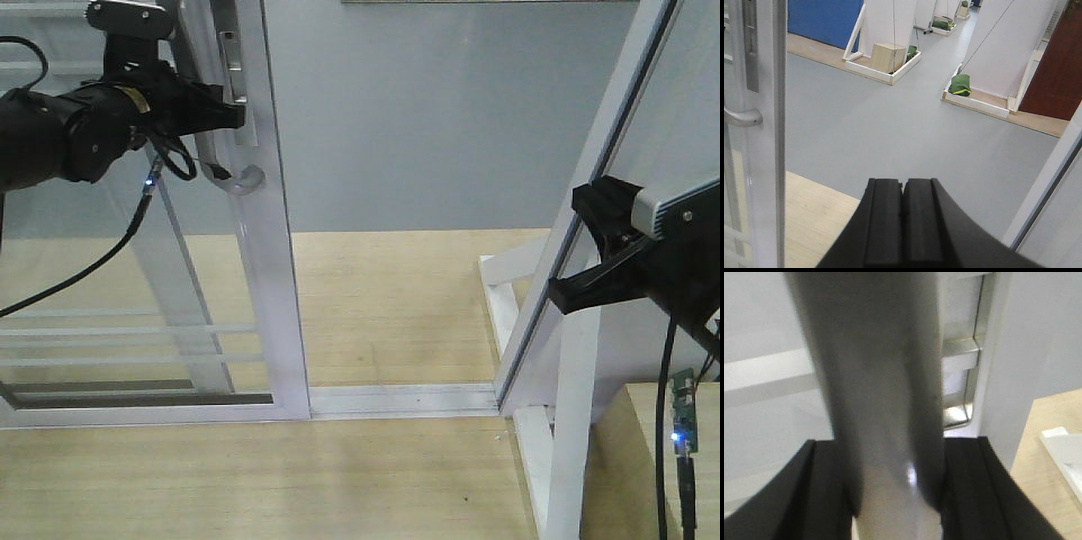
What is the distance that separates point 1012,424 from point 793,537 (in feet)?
0.709

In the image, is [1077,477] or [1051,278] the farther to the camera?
[1077,477]

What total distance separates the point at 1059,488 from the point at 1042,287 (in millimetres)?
950

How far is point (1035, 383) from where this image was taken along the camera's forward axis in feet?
0.846

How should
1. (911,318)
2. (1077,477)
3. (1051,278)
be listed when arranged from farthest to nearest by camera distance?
(1077,477) > (1051,278) > (911,318)

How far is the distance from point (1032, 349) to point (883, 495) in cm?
17.9

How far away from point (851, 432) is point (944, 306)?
0.528ft

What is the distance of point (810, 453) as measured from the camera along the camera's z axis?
10.5cm

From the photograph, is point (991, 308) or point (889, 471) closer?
point (889, 471)

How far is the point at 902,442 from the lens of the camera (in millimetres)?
87

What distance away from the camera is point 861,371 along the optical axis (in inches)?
2.87

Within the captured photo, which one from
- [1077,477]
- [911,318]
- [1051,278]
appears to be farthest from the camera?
[1077,477]

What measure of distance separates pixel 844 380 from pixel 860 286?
2.0 cm

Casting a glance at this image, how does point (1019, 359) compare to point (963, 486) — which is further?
point (1019, 359)

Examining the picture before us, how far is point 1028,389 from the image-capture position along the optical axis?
0.850ft

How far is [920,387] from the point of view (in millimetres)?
79

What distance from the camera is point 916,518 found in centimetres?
11.0

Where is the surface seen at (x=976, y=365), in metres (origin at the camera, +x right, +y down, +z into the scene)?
(0.045, -0.025, 0.250)

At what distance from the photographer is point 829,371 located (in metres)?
0.074

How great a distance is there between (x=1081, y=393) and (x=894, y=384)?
1350mm

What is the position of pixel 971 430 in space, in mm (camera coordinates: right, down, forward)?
(45, 16, 275)

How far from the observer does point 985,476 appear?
0.095 meters

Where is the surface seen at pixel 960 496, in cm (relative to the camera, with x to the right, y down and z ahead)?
(1.2, 1.9, 8.8)
